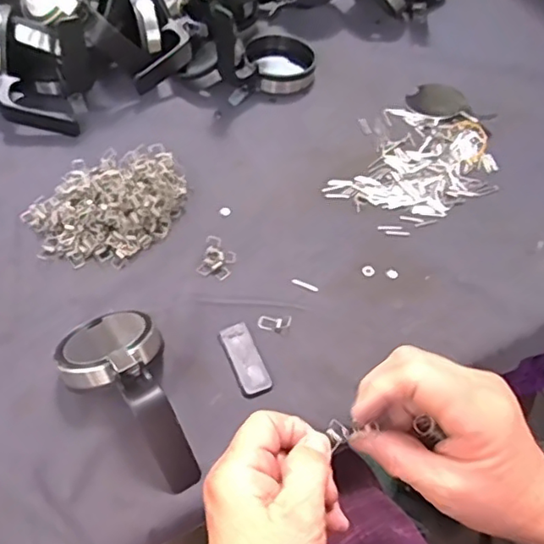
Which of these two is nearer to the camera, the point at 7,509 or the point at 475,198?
the point at 7,509

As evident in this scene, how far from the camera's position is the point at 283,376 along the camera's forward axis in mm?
405

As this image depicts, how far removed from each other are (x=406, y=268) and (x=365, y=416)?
199 mm

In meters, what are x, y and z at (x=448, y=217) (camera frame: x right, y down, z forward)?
(0.146, -0.041, 0.506)

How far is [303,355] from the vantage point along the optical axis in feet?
1.366

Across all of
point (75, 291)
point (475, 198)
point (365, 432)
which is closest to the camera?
point (365, 432)

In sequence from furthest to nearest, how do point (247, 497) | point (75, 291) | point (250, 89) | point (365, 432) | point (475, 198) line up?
point (250, 89) → point (475, 198) → point (75, 291) → point (365, 432) → point (247, 497)

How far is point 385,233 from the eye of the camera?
489 mm

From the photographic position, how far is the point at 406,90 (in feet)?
1.999

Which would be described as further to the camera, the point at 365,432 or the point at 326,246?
the point at 326,246

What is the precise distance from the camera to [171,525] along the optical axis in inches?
13.55

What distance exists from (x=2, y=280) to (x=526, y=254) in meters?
0.412

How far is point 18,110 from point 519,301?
1.459 ft

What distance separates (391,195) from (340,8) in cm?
28.5

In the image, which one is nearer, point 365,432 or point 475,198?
point 365,432

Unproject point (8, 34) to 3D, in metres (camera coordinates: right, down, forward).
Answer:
(-0.230, -0.200, 0.532)

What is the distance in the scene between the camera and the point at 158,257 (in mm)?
461

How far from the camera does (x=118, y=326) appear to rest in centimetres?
38.3

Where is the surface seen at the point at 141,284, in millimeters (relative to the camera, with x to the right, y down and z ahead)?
(-99, 13, 440)

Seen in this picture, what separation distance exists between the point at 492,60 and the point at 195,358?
448 mm

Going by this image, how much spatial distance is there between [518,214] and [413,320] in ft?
0.492

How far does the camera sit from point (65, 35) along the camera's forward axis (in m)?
0.507

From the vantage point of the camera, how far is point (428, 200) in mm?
512
